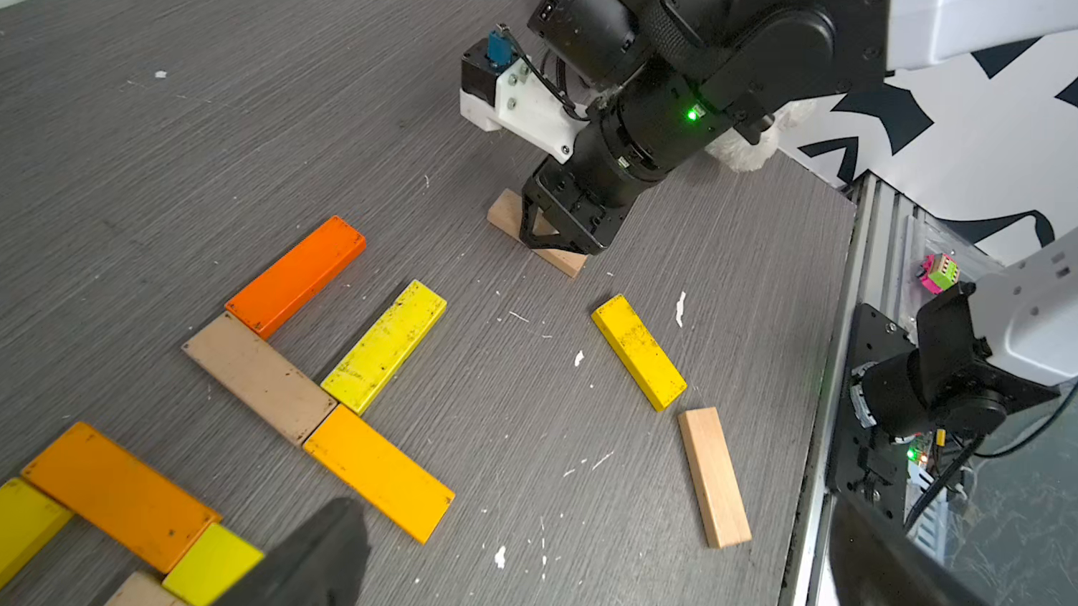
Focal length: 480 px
**Question:** Actual length of the orange block at pixel <87, 473>, please.
**Answer:** 0.087 m

**Question:** Tell me which of the yellow plank at pixel <618, 321> and the yellow block at pixel <365, 372> is more distant from the lens.
**Answer:** the yellow plank

**Question:** Let me know the depth of the orange block at pixel <87, 473>.
**Answer:** 0.247 m

**Question:** Find the distance between the orange block at pixel <87, 473> and the yellow plank at pixel <618, 321>.
**Answer:** 0.326 m

